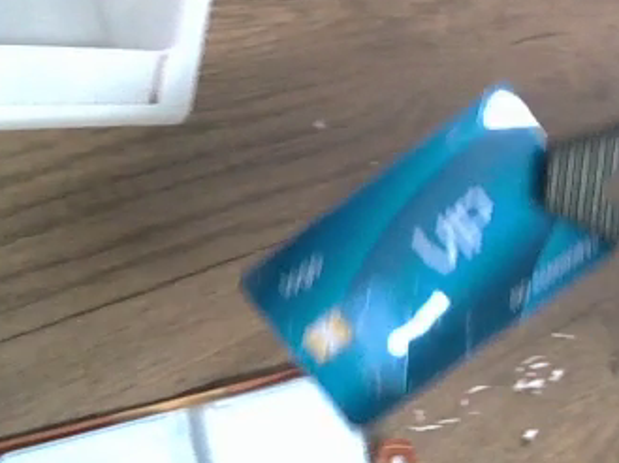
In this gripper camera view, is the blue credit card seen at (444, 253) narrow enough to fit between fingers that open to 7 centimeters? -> Yes.
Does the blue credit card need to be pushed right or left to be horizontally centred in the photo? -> left
